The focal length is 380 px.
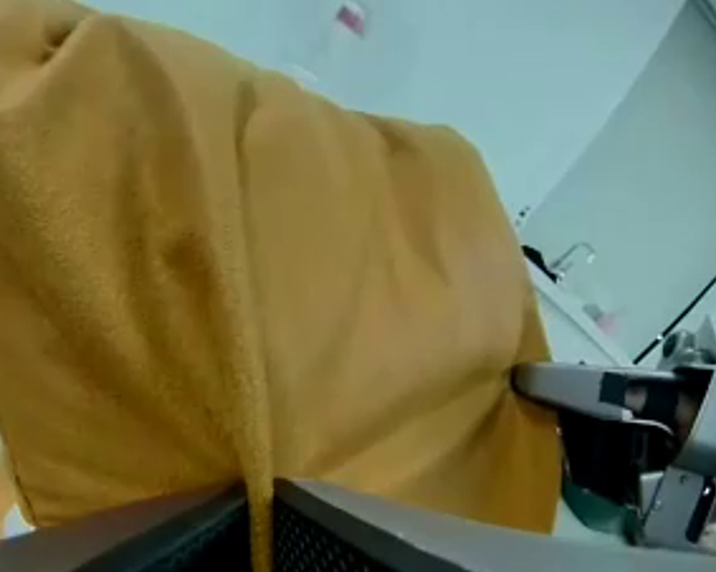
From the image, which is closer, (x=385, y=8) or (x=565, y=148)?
(x=385, y=8)

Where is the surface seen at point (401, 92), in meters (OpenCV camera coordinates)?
(0.209, -0.829, 1.583)

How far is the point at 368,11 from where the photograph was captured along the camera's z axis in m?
1.28

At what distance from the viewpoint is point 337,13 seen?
1.25 m

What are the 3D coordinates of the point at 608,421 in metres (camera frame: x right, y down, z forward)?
(0.162, 0.084, 0.228)

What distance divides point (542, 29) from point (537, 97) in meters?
0.30

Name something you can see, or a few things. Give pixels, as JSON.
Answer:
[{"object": "orange pillow", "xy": [185, 244]}]

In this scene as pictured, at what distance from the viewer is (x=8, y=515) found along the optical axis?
419mm

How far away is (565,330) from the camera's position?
1587 mm

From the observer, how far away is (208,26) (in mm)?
1398

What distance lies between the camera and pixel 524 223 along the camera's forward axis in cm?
189.6

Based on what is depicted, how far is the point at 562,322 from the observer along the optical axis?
1567 mm

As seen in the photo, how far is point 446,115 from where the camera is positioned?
163.6cm

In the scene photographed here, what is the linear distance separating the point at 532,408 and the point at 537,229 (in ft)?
6.22

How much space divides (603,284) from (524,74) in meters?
1.23

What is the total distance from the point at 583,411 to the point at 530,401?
37 mm
